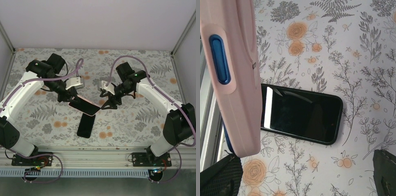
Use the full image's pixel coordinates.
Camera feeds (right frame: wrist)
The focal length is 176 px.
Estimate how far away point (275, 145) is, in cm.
27.3
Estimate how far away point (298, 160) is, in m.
0.258
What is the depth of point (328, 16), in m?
0.335
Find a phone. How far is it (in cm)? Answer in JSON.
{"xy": [303, 114], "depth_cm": 27.0}
